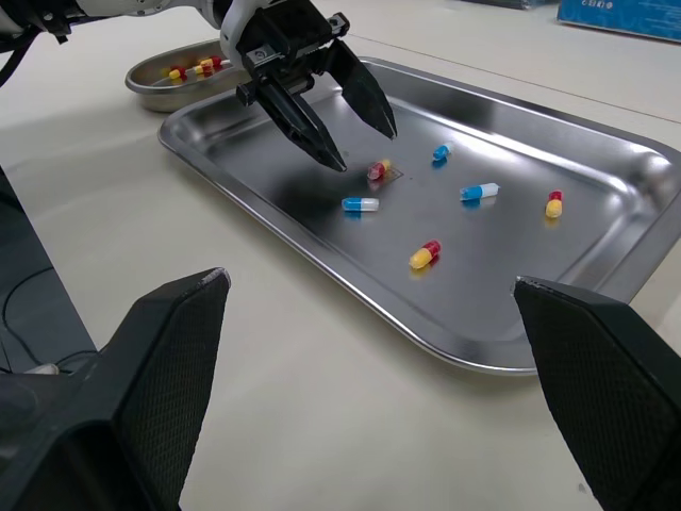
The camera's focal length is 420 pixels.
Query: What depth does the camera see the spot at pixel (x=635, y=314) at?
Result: 73 millimeters
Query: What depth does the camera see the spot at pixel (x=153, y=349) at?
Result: 63 millimeters
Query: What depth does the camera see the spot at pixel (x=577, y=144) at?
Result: 270 millimeters
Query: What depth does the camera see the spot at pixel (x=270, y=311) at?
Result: 205 millimeters
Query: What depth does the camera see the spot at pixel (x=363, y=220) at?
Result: 250 millimeters
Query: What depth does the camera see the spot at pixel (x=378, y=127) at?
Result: 301 millimeters
